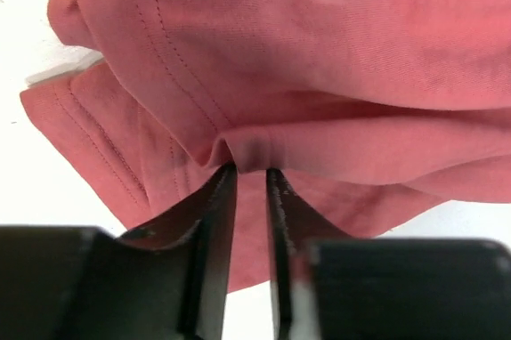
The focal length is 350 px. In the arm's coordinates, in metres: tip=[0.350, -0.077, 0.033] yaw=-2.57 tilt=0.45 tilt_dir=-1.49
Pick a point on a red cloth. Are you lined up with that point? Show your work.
Red cloth: pixel (385, 77)
Where the gripper would land: (251, 170)
Error right in the image ~ 0.049 m
Error up in the image ~ 0.043 m
Image right, in the arm's axes = (cos(yaw), sin(yaw)) = (cos(-2.57), sin(-2.57)) = (-0.841, -0.541)
Image up, in the arm's axes = (-sin(yaw), cos(yaw)) = (0.541, -0.841)
Move = error right * image right + error up * image up = 0.049 * (-0.841, -0.541) + 0.043 * (0.541, -0.841) = (-0.018, -0.063) m
Goal = tip + move = (0.350, -0.077) + (-0.018, -0.063) = (0.332, -0.140) m
Distance to move = sqrt((-0.018)**2 + (-0.063)**2) = 0.066 m
Lined up (within 0.02 m)? 0.066 >= 0.02, so no
